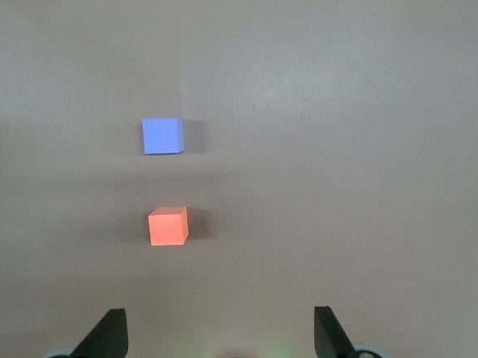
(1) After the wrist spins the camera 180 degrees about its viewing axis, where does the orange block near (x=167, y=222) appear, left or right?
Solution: right
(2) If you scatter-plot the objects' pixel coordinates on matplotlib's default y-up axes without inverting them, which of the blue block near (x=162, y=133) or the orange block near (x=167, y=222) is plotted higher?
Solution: the orange block
